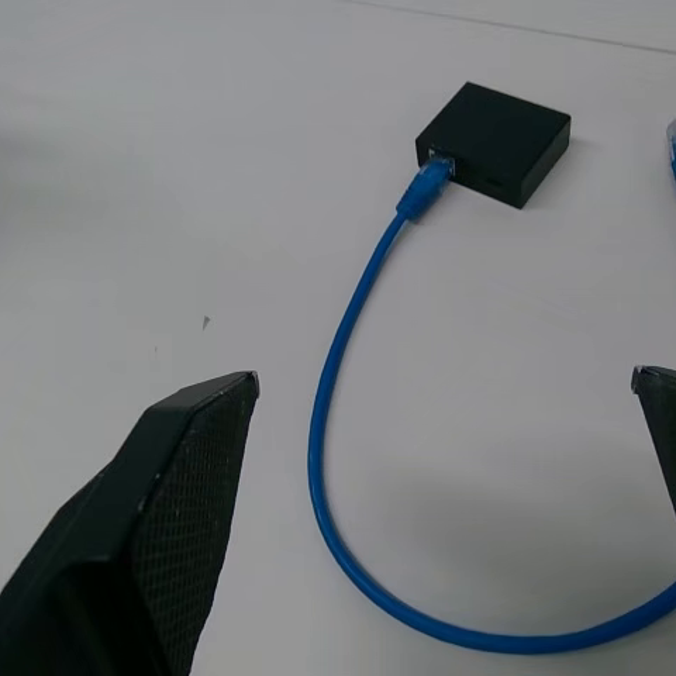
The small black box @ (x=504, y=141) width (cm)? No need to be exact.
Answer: My estimate is 6 cm.
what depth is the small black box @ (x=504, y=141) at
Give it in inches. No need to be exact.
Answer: Roughly 10 in from the viewpoint.
